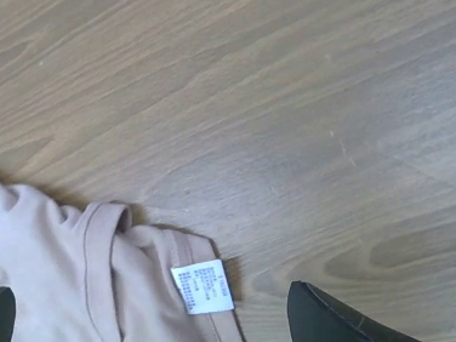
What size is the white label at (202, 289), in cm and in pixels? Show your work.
True span ≈ 3.0 cm
Edge pixels: (197, 263), (207, 312)
Apparent span = √((207 − 197)² + (312 − 263)²) = 50 px
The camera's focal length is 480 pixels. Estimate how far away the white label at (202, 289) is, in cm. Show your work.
Distance = focal length × true span / apparent span = 480 × 3.0 / 50 = 28.8 cm
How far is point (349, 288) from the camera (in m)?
0.249
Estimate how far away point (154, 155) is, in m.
0.299
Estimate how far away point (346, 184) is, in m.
0.247
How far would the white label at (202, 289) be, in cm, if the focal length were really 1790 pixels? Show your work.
Distance = focal length × true span / apparent span = 1790 × 3.0 / 50 = 107.4 cm
